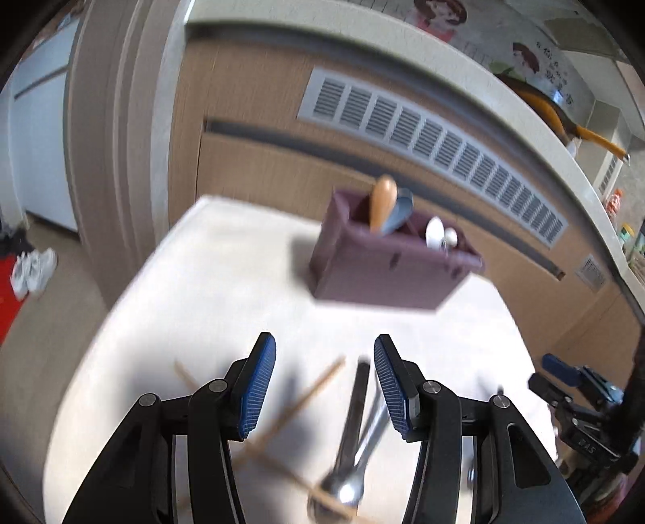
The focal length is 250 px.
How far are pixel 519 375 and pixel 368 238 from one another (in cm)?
34.6

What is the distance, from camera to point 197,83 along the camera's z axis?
0.822 feet

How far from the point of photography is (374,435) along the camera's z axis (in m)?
0.176

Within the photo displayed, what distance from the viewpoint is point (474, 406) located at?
0.217ft

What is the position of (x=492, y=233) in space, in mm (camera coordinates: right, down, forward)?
(329, -75, 399)

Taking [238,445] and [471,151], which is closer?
[238,445]

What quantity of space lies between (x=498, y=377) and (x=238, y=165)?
1.638ft

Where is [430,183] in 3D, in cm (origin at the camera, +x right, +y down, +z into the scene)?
(16.7, -13.9, 34.5)

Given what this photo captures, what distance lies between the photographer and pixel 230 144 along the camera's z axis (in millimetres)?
323

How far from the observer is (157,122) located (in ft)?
0.816

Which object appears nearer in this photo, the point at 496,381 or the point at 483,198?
the point at 496,381

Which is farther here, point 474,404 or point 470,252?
point 470,252

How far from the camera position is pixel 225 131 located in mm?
313

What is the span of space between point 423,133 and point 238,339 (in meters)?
0.350

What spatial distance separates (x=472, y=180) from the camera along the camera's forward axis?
1.085ft

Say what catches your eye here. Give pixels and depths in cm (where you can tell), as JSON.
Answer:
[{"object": "grey vent grille", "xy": [435, 137], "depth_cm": 29.6}, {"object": "blue spoon", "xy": [399, 214], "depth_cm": 27.0}, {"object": "wooden spoon", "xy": [383, 202], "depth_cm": 25.0}, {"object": "white table", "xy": [226, 282], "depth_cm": 24.4}, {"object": "orange pan", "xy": [564, 117]}, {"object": "white spoon", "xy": [435, 234], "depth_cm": 28.9}]

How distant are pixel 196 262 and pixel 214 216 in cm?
9.3

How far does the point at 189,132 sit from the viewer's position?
303 mm
